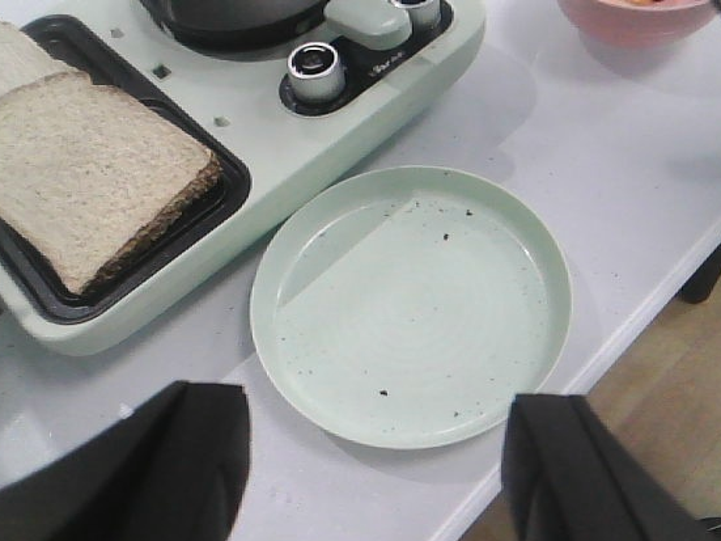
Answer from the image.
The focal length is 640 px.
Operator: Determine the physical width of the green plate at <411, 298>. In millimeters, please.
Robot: Maybe 183mm.
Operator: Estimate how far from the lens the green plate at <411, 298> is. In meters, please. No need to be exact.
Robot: 0.39m, roughly.
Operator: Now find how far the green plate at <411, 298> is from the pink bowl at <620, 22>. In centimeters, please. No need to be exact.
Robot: Approximately 23cm.
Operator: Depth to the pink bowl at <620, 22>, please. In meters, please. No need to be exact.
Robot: That's 0.43m.
